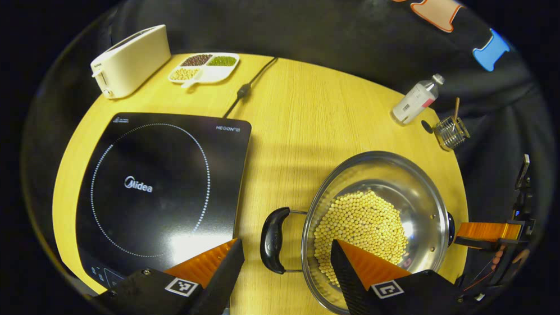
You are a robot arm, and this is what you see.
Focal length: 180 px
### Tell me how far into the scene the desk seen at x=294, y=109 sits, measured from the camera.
33.7 cm.

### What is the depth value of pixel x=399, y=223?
23.2 cm.

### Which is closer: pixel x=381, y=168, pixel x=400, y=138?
Pixel x=381, y=168.

